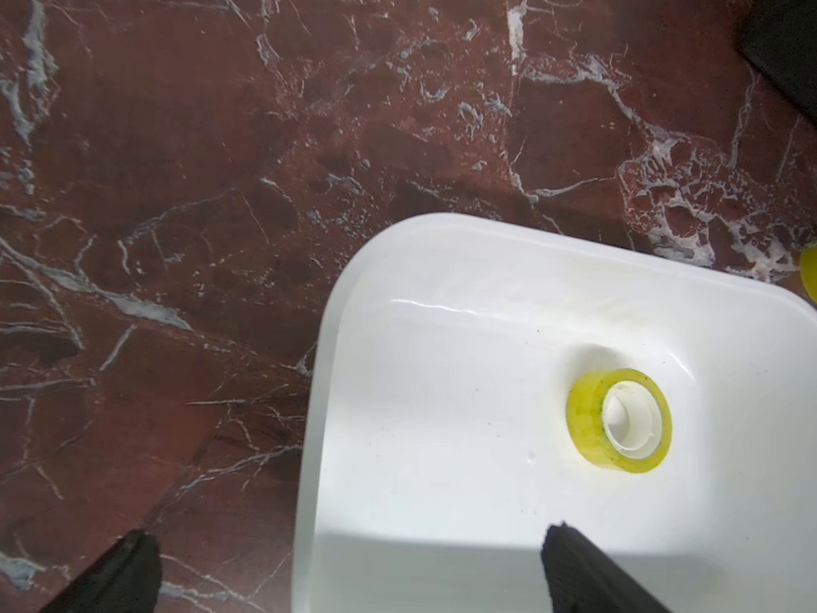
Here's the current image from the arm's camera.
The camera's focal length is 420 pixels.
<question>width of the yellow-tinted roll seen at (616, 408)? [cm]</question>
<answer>Just about 5.5 cm.</answer>
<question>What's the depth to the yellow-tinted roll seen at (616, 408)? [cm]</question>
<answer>About 22.6 cm.</answer>
